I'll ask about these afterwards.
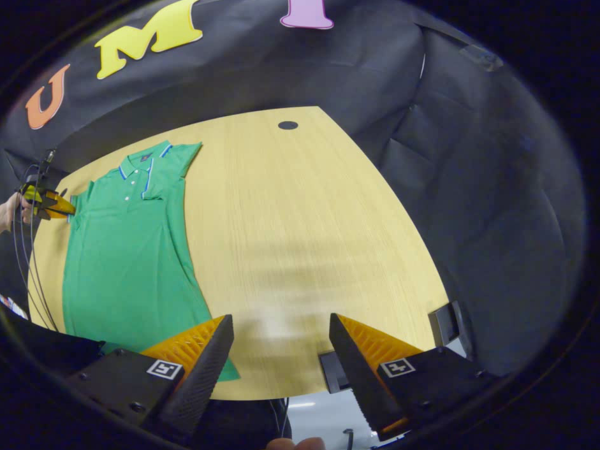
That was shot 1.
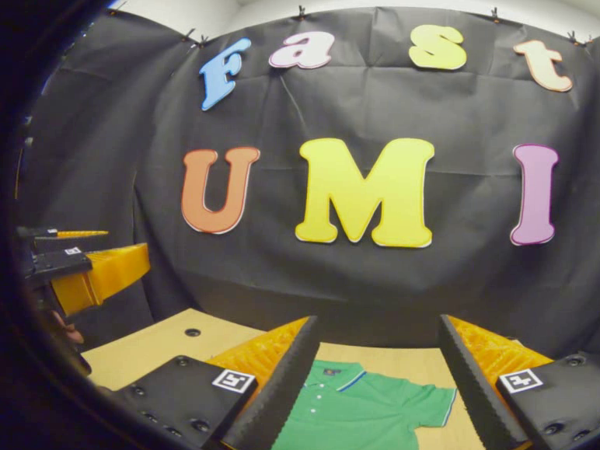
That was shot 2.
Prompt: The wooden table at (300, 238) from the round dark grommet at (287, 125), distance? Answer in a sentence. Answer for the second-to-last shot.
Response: Between the wooden table at (300, 238) and the round dark grommet at (287, 125), the distance is 39.7 cm.

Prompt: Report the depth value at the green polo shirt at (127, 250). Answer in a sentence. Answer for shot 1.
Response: Measured from the camera, the green polo shirt at (127, 250) is 25.5 cm away.

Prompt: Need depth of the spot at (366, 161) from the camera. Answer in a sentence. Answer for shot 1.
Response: Judging by eye, the spot at (366, 161) is 41.1 cm from the camera.

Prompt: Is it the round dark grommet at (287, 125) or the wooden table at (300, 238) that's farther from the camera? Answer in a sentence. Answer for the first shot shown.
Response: Between the round dark grommet at (287, 125) and the wooden table at (300, 238), the object deeper in the scene is the round dark grommet.

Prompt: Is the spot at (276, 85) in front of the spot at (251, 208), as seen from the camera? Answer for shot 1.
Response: No

